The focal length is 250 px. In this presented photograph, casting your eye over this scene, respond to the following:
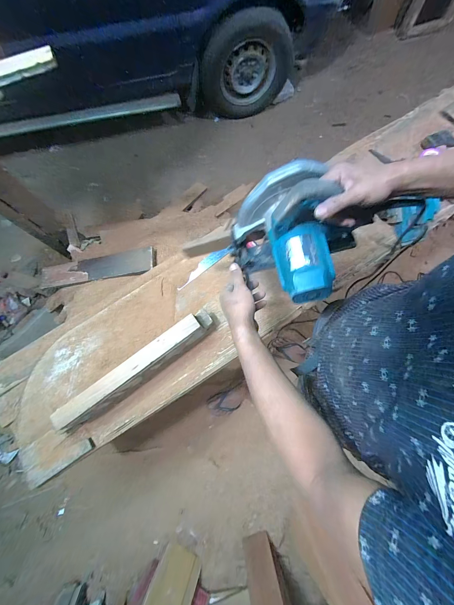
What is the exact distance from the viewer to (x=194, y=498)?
1300mm

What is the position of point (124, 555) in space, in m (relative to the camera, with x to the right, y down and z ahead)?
(-0.520, 1.281, 1.248)

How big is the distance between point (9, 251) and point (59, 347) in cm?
126.0

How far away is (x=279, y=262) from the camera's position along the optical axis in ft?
1.489

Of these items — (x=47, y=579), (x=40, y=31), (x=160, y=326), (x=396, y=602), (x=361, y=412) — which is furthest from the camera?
(x=40, y=31)

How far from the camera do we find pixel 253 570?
3.686 feet

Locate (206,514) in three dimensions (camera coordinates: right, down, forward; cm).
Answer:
(-10.5, 110.4, 128.1)

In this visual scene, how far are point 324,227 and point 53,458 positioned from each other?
3.157 ft

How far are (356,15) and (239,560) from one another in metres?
3.524

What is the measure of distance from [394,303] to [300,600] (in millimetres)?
1450

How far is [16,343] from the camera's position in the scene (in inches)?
49.19

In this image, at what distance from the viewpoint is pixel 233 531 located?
1253 millimetres

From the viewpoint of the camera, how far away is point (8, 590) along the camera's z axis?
3.873ft

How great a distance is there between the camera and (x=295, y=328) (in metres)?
1.427

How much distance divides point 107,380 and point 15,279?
4.928ft

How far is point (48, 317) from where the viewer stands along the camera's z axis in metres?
1.215

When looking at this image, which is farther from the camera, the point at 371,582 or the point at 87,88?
the point at 87,88

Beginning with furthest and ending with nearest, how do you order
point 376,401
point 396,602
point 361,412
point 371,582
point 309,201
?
point 309,201, point 361,412, point 376,401, point 371,582, point 396,602

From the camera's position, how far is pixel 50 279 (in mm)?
1028

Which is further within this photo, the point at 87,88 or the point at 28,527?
the point at 87,88

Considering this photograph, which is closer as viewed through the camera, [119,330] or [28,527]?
[119,330]

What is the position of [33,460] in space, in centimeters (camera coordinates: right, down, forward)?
(-57.3, 46.9, 73.0)

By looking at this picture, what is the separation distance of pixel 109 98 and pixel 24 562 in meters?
2.749
